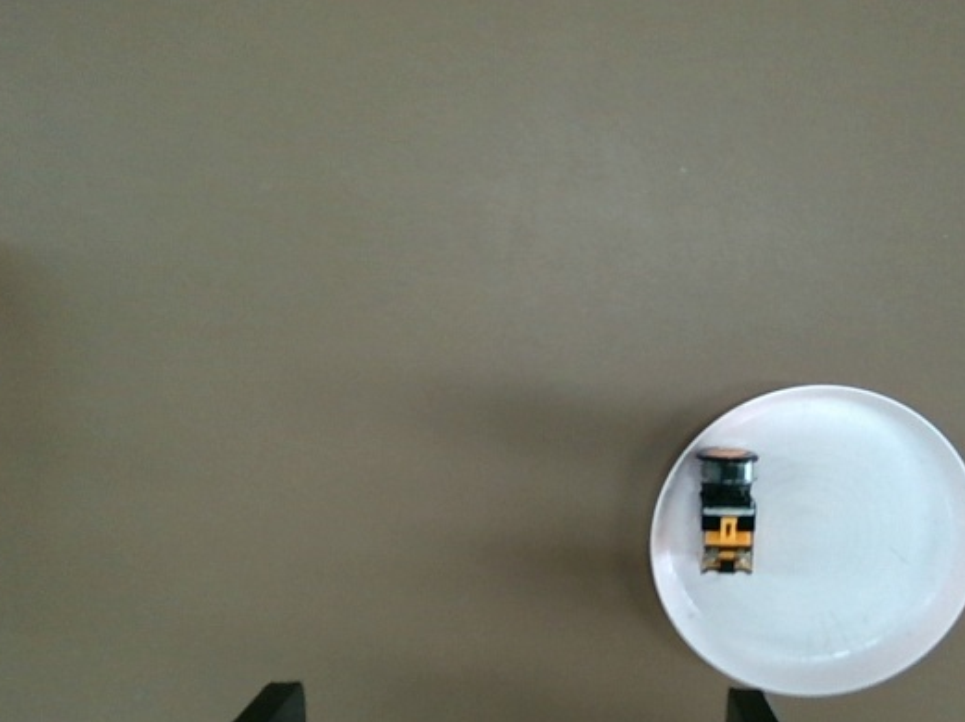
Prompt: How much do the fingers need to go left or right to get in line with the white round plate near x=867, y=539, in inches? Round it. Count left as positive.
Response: -7

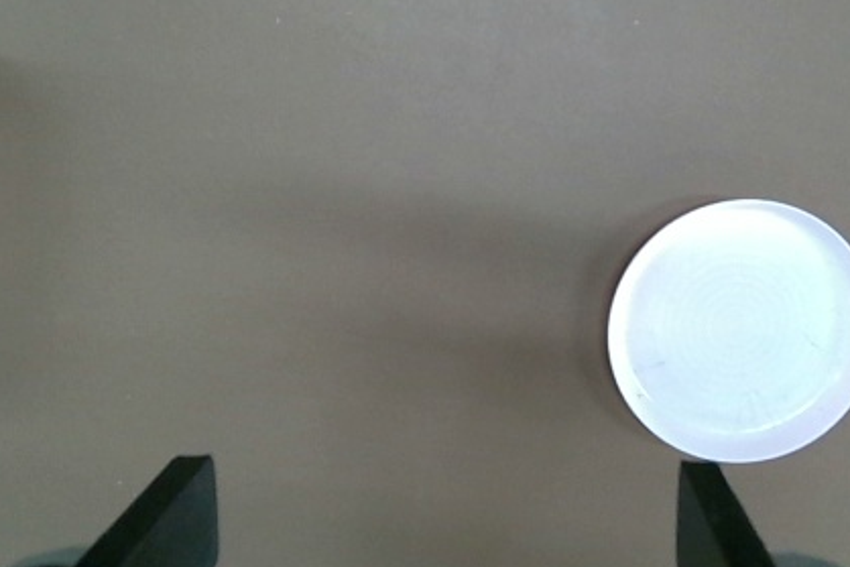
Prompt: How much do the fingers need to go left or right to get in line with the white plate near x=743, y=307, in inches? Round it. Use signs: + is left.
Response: -7

